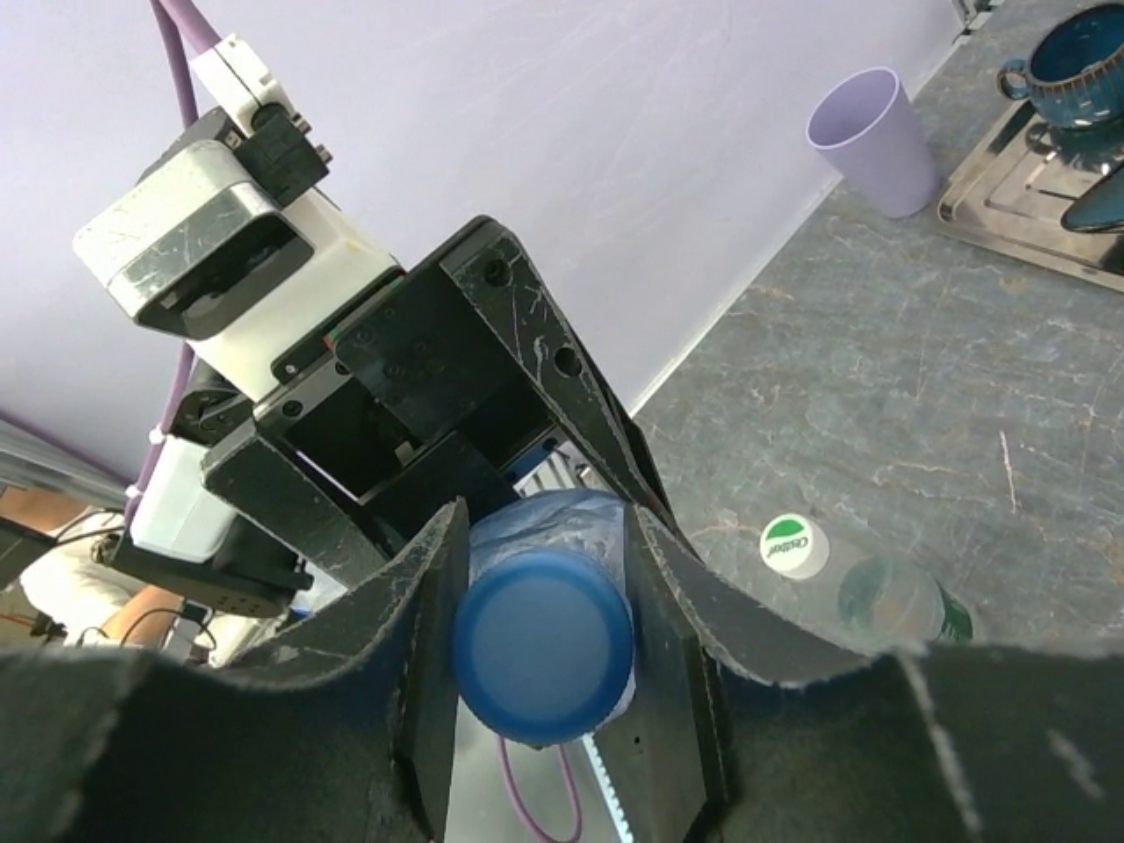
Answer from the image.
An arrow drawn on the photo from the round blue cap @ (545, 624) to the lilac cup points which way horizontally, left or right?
Right.

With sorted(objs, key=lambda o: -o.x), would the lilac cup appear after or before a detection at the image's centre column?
Before.

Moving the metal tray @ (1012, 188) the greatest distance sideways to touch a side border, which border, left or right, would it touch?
Left.

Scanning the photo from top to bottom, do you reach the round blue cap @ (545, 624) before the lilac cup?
No.

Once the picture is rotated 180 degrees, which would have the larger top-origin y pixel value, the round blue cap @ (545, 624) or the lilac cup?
The lilac cup.

